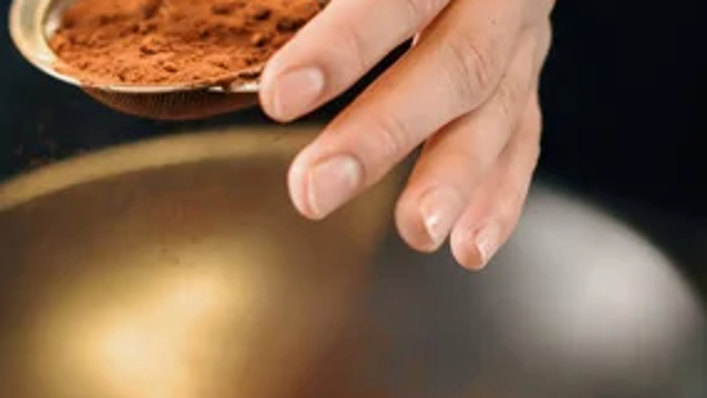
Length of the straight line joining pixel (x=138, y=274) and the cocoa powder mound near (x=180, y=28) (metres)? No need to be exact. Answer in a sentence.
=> From pixel (x=138, y=274) to the cocoa powder mound near (x=180, y=28) it is 0.13 meters.
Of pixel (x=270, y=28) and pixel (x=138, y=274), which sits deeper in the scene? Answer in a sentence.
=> From the camera's viewpoint, the farther of pixel (x=270, y=28) and pixel (x=138, y=274) is pixel (x=138, y=274).
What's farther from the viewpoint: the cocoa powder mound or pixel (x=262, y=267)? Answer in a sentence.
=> Looking at the cocoa powder mound and pixel (x=262, y=267), the one further back is pixel (x=262, y=267).
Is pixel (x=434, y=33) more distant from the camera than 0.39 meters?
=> Yes.
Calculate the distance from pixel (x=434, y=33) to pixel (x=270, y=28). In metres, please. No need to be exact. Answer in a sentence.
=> The direct distance between pixel (x=434, y=33) and pixel (x=270, y=28) works out to 0.04 meters.
